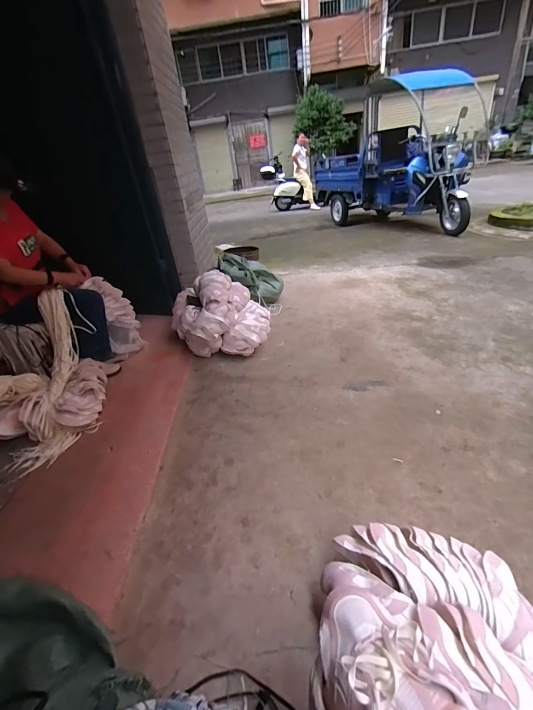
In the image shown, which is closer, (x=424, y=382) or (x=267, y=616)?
(x=267, y=616)

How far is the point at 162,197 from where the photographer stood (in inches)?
81.03

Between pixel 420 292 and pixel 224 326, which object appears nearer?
pixel 224 326

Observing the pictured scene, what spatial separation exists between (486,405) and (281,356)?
0.966 meters

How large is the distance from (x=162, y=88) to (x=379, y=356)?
76.86 inches

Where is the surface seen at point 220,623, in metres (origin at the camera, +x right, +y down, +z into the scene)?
(-0.111, 0.646, 0.801)

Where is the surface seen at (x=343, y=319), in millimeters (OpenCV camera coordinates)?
(510, -234, 2219)

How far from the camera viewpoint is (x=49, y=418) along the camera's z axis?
4.535ft

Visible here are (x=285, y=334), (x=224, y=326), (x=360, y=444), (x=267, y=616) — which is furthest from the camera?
(x=285, y=334)

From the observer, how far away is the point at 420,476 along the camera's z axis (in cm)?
110.4

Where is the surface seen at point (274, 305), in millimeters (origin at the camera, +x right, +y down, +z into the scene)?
(57, -370, 2497)

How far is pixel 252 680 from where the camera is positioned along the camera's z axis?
0.700 meters

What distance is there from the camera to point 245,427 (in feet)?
4.462

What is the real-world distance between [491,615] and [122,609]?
833 millimetres

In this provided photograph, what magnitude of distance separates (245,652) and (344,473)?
22.37 inches

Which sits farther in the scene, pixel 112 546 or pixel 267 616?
pixel 112 546

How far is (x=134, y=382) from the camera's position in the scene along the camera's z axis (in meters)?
1.691

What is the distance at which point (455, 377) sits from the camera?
1.586 meters

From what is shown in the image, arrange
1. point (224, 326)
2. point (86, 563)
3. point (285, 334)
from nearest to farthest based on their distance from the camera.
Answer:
point (86, 563), point (224, 326), point (285, 334)

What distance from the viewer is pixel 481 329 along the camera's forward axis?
6.635 ft

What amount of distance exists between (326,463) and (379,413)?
0.366m

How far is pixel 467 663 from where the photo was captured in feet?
1.945

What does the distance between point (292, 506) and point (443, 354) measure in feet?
3.979
